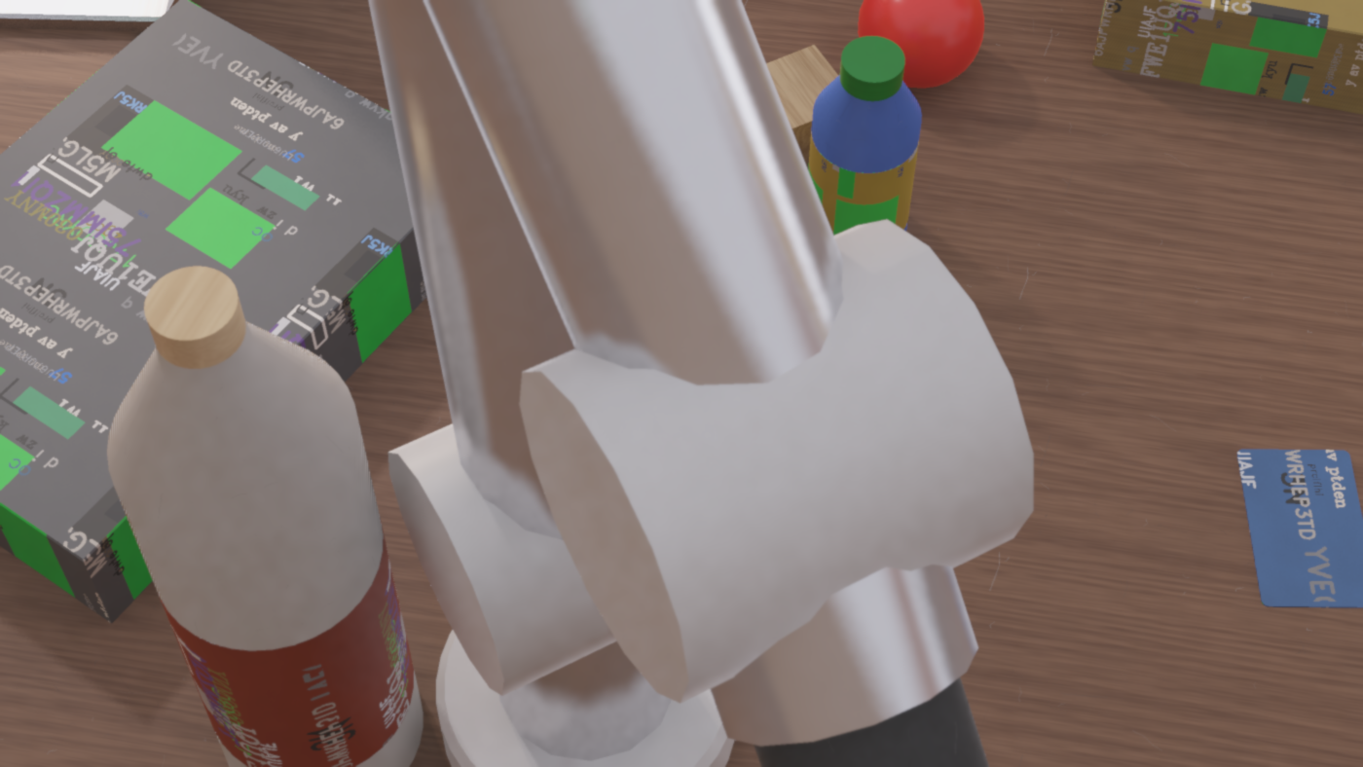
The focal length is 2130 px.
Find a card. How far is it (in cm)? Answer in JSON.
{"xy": [1304, 527], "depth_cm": 100.0}
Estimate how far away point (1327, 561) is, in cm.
98.9
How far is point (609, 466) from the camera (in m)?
0.538
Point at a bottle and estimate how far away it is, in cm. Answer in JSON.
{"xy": [264, 536], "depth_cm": 72.8}
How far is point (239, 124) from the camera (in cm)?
106.8
